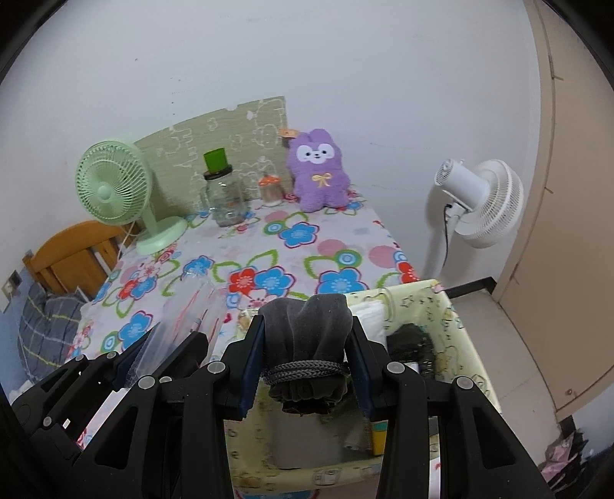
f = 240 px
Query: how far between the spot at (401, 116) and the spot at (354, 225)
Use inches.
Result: 15.6 in
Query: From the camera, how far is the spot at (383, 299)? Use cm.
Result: 21.0 cm
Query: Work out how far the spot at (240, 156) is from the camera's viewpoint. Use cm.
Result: 59.3 cm
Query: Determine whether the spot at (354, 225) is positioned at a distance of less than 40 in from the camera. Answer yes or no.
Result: yes
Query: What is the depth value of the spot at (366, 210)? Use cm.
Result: 53.3 cm
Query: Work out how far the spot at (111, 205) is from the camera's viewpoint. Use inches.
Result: 15.3 in
